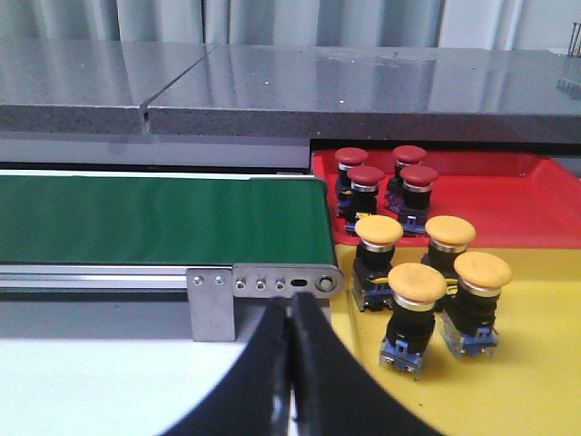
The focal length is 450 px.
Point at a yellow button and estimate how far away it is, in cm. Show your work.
Position in the image: (416, 282)
Edge pixels: (388, 282), (445, 282)
Span in pixels = 445 - 388 = 57 px
True span: about 3.6 cm
Depth = focal length * true span / span in pixels = 450 * 3.6 / 57 = 28.4 cm
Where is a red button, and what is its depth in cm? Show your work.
Position in the image: (351, 156)
Edge pixels: (334, 156), (368, 156)
Span in pixels = 368 - 334 = 34 px
True span: about 3.7 cm
Depth = focal length * true span / span in pixels = 450 * 3.7 / 34 = 49.0 cm
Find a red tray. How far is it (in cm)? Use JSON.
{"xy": [519, 199], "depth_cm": 56.7}
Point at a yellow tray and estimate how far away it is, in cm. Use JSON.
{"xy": [523, 391], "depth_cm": 30.9}
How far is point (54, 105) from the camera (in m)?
0.595
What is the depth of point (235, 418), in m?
0.064
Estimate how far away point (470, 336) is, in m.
0.325
